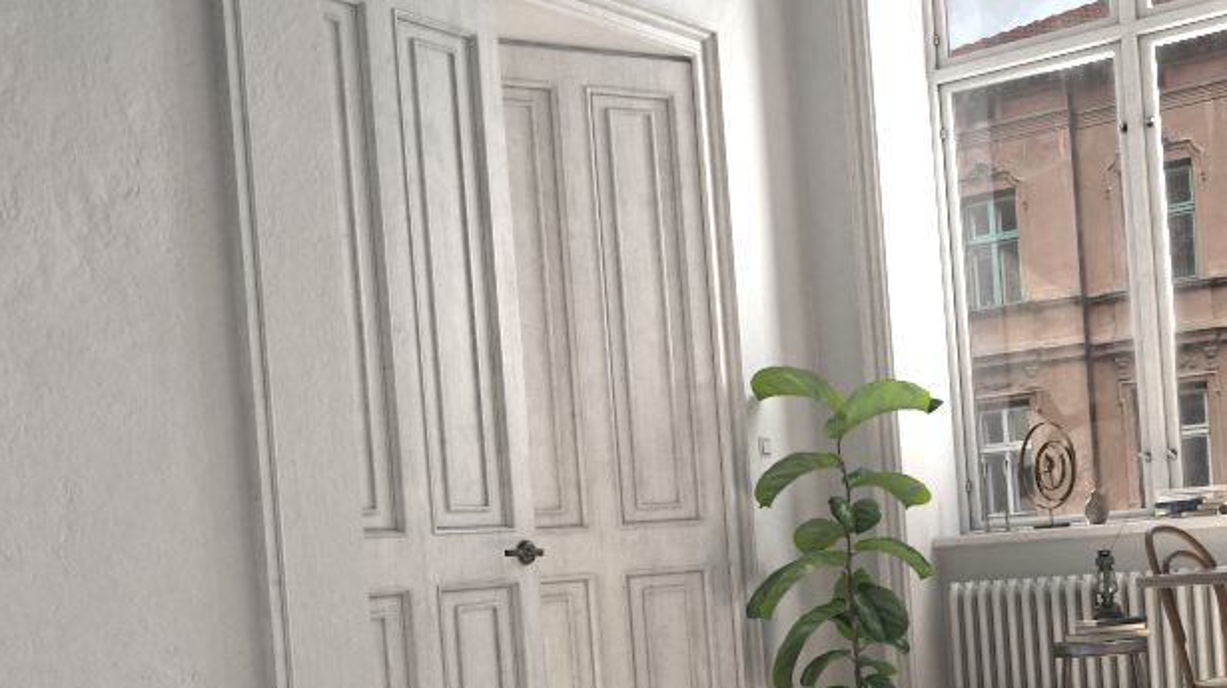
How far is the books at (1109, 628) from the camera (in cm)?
639.3
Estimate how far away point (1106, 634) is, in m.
6.381
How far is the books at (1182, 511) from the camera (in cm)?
676.4
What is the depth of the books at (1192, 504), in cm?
676.1
